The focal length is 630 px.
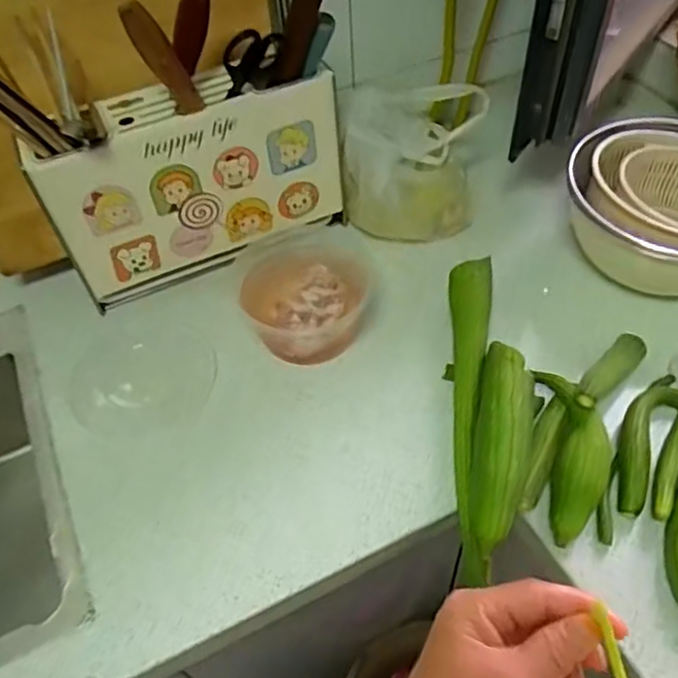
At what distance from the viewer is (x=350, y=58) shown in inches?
36.03

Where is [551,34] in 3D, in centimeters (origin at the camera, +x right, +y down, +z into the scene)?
(22.7, -32.6, 67.3)

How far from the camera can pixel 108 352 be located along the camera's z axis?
0.783 metres

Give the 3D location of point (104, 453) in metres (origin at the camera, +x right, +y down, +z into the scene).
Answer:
(-0.262, 0.127, 0.702)

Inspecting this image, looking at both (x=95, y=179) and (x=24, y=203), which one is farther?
(x=24, y=203)

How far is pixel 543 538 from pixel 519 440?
0.331ft

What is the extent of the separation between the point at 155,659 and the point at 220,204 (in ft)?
1.629

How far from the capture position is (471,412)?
0.649m

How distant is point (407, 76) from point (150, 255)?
0.497 meters

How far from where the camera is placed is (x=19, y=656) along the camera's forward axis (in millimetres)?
571

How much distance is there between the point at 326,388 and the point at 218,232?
0.814ft

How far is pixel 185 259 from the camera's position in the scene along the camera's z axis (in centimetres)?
81.1

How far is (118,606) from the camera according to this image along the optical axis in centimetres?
59.1

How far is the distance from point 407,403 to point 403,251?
0.732ft

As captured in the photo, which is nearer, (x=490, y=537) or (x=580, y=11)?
(x=490, y=537)

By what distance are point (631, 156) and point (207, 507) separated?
66.1 centimetres

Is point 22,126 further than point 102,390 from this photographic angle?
No

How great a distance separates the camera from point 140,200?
71.4cm

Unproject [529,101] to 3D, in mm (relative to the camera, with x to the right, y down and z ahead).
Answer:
(224, -278, 737)

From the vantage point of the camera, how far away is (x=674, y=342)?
0.742 metres

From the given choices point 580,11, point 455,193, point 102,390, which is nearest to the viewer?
point 580,11

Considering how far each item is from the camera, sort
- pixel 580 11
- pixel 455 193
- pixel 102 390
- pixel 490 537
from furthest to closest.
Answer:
pixel 455 193, pixel 102 390, pixel 580 11, pixel 490 537

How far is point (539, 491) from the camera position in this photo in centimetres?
62.2
